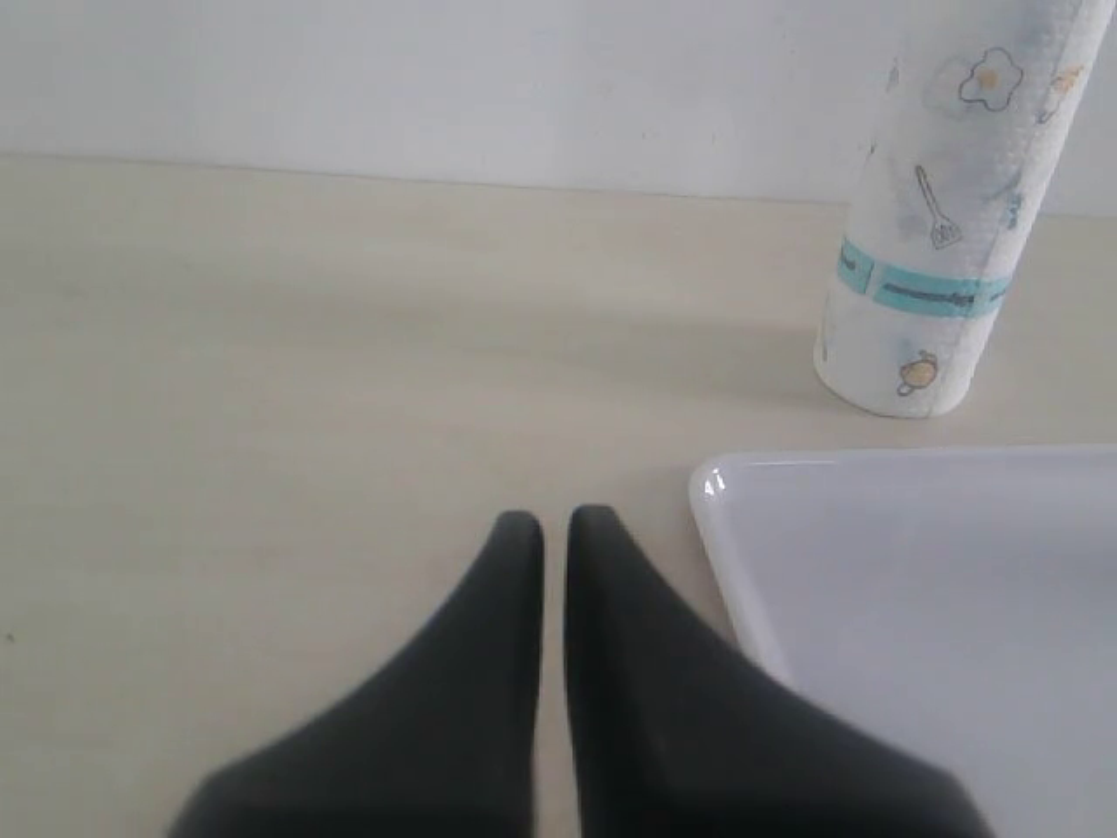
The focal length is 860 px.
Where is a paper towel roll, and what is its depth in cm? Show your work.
Location: (943, 210)
Endpoints: (863, 161), (1034, 221)
Apparent span = sqrt((1034 - 863)^2 + (221 - 161)^2) = 181 px
Physical span: about 8.1 cm
Depth = focal length * physical span / apparent span = 860 * 8.1 / 181 = 38.5 cm
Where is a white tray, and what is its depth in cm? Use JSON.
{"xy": [943, 596], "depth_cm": 33.3}
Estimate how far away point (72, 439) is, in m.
0.384
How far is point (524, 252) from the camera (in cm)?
56.8
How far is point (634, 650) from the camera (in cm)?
7.9
